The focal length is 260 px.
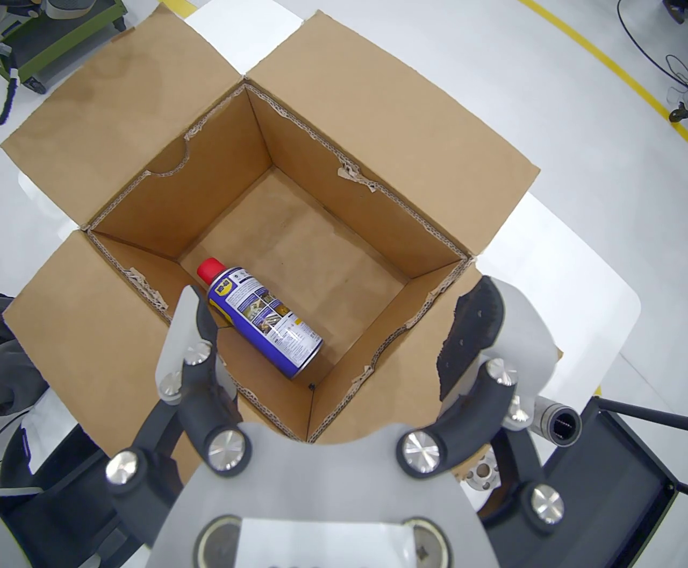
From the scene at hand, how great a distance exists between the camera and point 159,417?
0.253 ft

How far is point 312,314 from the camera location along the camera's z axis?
382 millimetres

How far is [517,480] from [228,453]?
73mm

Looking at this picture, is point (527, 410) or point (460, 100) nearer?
point (527, 410)

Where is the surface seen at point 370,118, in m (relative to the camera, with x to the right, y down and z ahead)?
(0.030, -0.157, 0.257)

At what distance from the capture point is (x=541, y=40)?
1317 millimetres

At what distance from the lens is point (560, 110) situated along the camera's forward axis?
1233 millimetres

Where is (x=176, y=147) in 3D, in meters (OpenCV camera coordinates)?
(-0.173, -0.131, 0.261)

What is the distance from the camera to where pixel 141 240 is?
0.993ft

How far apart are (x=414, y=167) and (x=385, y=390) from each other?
0.211m

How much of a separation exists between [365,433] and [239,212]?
347 millimetres

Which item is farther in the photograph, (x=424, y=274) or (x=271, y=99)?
(x=424, y=274)

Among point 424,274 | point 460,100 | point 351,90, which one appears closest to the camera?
point 351,90

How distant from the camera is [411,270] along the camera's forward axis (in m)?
0.365

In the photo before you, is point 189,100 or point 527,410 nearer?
point 527,410

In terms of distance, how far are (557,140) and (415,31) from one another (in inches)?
36.29

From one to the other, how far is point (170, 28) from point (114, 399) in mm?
373

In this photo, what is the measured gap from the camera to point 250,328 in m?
0.315

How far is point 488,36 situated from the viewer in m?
1.296

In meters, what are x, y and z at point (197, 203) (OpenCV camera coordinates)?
(-0.193, -0.093, 0.340)

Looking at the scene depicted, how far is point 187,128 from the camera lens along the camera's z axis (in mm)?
256

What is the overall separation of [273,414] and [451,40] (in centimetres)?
183.2

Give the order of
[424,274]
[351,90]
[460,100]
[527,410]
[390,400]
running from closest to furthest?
1. [527,410]
2. [390,400]
3. [351,90]
4. [424,274]
5. [460,100]
